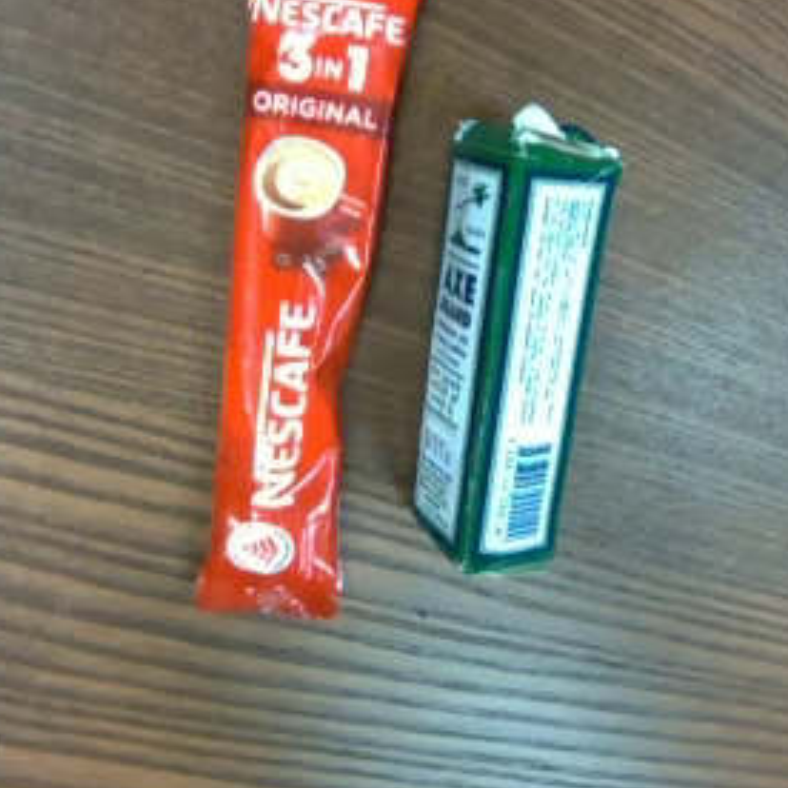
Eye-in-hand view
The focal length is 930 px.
The direction the barcode must move sideways to be horizontally centred in the image is left.
To reach the horizontal middle of the picture, the green box at (x=538, y=175) must slide left.
The way the green box at (x=538, y=175) must go, vertically in the frame, to land at the barcode is down.
